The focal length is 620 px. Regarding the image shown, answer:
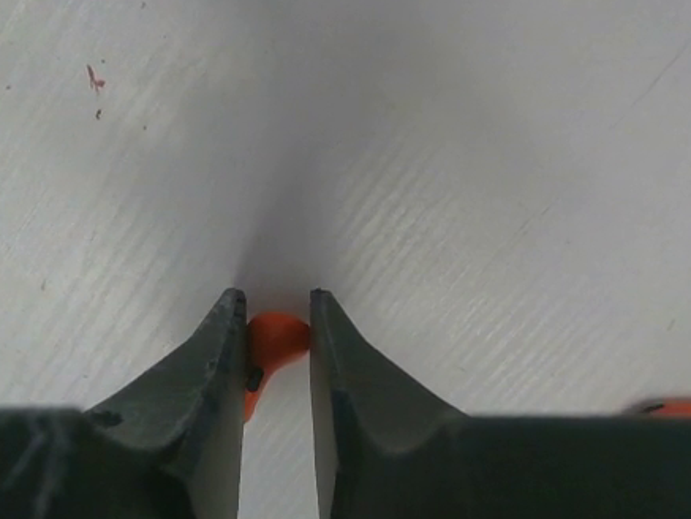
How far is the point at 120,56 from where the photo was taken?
0.13m

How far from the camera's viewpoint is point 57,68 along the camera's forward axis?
126mm

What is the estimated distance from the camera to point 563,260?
158mm

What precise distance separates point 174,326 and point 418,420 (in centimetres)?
9.1

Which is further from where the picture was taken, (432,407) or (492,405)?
(492,405)

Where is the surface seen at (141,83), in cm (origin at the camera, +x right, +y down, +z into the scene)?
(-4.5, -3.9, 13.0)

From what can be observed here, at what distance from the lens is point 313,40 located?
13.2cm

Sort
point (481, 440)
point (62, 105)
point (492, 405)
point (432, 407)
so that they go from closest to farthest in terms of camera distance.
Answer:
point (481, 440) → point (432, 407) → point (62, 105) → point (492, 405)

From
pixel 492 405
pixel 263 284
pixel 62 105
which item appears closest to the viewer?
pixel 62 105

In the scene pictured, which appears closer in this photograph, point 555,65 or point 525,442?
point 525,442

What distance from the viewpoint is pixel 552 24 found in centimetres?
13.8

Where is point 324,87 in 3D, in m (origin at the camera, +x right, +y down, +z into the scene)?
(-0.005, -0.038, 0.136)

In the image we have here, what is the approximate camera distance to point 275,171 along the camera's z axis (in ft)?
0.46

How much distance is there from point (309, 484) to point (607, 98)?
0.12 m

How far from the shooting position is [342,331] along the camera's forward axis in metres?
0.11

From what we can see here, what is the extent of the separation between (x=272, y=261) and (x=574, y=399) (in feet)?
0.29

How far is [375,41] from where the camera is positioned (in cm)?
13.4

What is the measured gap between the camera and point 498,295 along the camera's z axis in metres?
0.16

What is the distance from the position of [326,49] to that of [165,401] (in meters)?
0.09

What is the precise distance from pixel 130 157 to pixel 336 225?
0.165 ft

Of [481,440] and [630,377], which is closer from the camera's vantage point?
[481,440]

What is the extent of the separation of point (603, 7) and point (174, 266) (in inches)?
4.46

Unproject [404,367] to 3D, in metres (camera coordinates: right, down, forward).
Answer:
(0.015, 0.028, 0.162)
